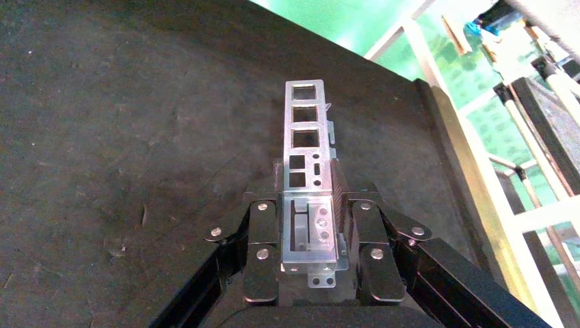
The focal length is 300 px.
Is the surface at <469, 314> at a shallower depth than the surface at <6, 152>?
Yes
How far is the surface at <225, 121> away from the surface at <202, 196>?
Around 59 millimetres.
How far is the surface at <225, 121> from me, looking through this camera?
Depth: 210 millimetres.
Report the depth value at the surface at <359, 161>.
It's roughly 272 millimetres from the lens.
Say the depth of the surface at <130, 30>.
Roughly 197 millimetres.
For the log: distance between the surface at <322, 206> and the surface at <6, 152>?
I get 153 millimetres.
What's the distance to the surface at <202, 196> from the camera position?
About 180 millimetres from the camera.
